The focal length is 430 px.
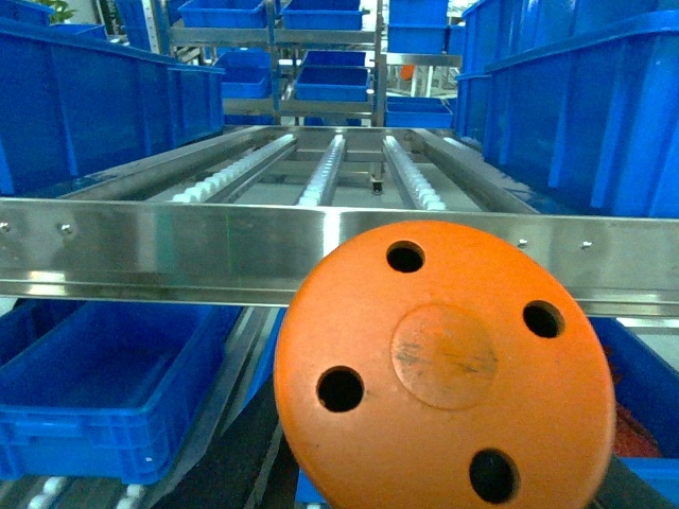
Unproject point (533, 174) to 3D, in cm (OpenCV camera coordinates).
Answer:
(24.8, -12.1, 56.8)

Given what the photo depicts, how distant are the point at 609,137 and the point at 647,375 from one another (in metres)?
0.733

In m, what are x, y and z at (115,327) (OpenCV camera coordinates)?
(-0.598, 0.160, 1.094)

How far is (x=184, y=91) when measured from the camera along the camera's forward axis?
0.921m

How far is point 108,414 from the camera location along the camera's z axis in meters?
0.661

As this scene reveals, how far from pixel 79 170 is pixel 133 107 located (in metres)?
0.188

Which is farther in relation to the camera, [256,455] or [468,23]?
[468,23]

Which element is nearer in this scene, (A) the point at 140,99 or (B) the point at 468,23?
(A) the point at 140,99

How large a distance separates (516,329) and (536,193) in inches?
17.57

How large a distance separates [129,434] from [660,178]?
2.540ft

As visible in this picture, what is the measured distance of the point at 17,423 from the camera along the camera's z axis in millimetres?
666

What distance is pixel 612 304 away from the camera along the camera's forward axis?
0.397 meters

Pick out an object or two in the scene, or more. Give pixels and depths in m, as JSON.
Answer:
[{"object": "round orange cap", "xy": [447, 371], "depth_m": 0.066}]

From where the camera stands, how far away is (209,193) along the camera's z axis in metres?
0.567

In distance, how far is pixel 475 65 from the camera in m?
1.037

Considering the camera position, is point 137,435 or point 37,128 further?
point 137,435

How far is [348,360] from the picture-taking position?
0.218 ft

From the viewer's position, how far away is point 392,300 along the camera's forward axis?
68 mm
